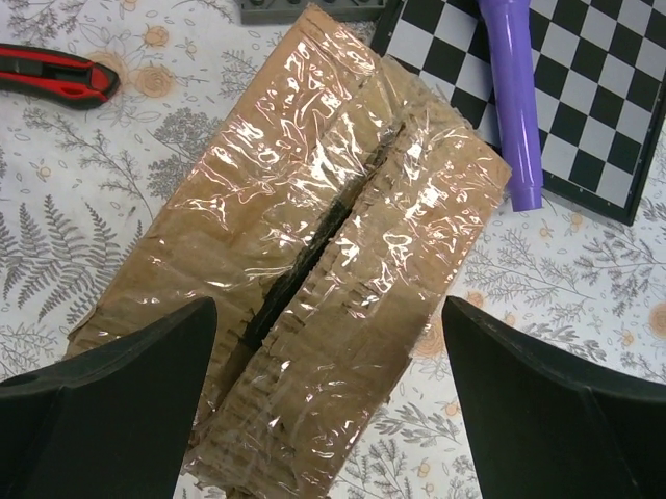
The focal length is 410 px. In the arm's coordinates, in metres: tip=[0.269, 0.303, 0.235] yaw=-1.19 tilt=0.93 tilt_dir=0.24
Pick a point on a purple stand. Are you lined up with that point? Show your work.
Purple stand: pixel (507, 16)
Spot straight below the gripper: (329, 306)
Gap right in the image ≈ 0.183 m
Gap up in the image ≈ 0.234 m
Image right, in the arm's axes = (cos(yaw), sin(yaw)) = (cos(-1.19), sin(-1.19)) = (0.372, -0.928)
Image up, in the arm's axes = (-sin(yaw), cos(yaw)) = (0.928, 0.372)
Move = gap right · image right + gap up · image up = 0.183 · (0.372, -0.928) + 0.234 · (0.928, 0.372) = (0.285, -0.083) m
Target = tip + move = (0.269, 0.303) + (0.285, -0.083) = (0.554, 0.220) m
Length of the move = √(0.285² + (-0.083)²) = 0.297 m
Lined up (within 0.02 m)? 0.297 ≥ 0.02, so no
